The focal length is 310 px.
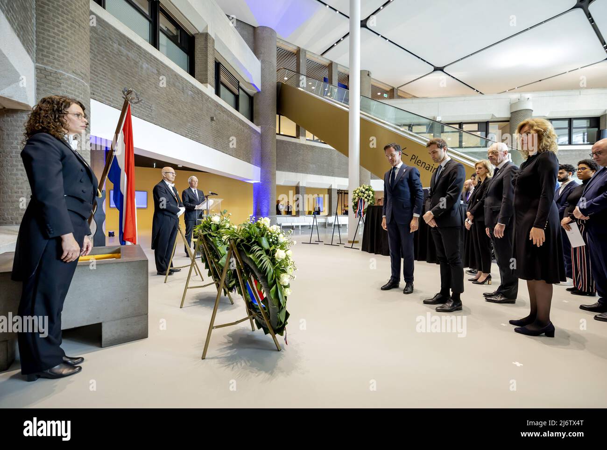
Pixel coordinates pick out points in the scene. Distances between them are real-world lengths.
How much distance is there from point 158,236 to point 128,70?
146 inches

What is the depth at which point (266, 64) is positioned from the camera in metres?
14.8

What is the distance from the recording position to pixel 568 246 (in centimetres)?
490

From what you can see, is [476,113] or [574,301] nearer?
[574,301]

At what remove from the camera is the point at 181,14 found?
9062 mm

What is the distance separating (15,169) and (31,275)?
393 cm

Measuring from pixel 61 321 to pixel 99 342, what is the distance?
1.72 ft

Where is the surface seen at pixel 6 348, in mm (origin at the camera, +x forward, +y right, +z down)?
(2121, -2026, 840)

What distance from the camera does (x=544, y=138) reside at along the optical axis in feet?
8.56

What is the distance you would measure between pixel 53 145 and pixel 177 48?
916cm

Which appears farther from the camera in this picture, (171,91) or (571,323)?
(171,91)

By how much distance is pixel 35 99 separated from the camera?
440cm

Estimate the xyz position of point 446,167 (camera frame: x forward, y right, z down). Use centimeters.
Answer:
(354, 162, -65)

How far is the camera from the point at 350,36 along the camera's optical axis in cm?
997

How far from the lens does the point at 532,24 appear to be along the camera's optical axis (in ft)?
41.0

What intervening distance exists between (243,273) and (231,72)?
12.4 m

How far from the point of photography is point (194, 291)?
4297 mm

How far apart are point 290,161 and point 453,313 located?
46.0ft

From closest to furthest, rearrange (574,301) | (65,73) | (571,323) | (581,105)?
(571,323)
(574,301)
(65,73)
(581,105)

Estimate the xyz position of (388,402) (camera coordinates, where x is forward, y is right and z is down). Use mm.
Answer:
(1770, 485, 1009)

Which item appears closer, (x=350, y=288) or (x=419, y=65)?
(x=350, y=288)

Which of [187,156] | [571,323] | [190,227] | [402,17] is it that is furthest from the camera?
[402,17]

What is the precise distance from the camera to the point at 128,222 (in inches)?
159
